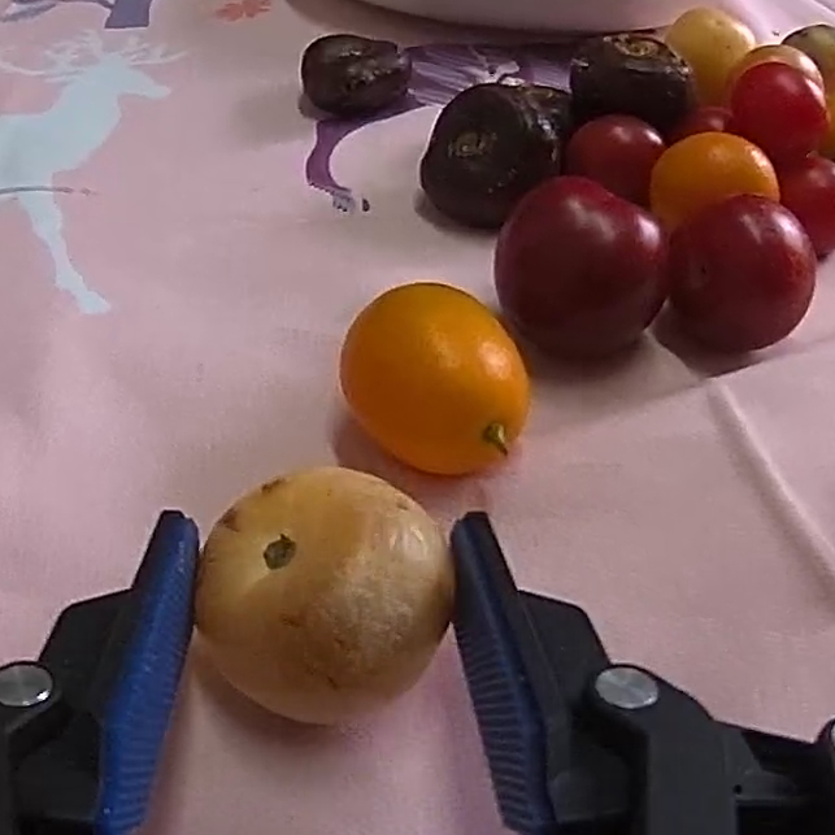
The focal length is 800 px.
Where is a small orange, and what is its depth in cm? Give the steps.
Location: (430, 373)
Opposite edges: (363, 308), (507, 451)
Apparent size = √((507 - 363)² + (451 - 308)²) = 203 px
Actual size ≈ 3.8 cm
Depth = focal length · actual size / apparent size = 800 · 3.8 / 203 = 15.0 cm
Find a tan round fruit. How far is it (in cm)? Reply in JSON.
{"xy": [329, 573], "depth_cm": 10.7}
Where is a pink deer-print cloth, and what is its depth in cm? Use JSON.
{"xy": [33, 268], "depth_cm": 21.7}
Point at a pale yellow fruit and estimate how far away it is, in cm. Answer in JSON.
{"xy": [710, 39], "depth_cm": 25.5}
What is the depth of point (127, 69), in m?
0.34
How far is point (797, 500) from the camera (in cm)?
12.9
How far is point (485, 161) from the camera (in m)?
0.22
